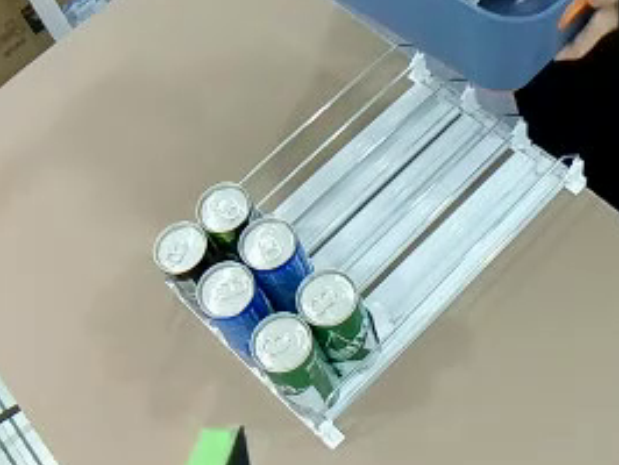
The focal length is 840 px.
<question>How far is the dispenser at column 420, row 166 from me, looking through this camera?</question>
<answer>Maybe 89 centimetres.</answer>
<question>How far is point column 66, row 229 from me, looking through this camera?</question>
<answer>Maybe 96 centimetres.</answer>
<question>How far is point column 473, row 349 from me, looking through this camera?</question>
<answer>Maybe 78 centimetres.</answer>
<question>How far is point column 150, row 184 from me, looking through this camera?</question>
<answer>Maybe 96 centimetres.</answer>
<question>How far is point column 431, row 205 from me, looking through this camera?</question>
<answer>Maybe 86 centimetres.</answer>
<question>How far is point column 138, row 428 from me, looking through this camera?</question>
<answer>Maybe 82 centimetres.</answer>
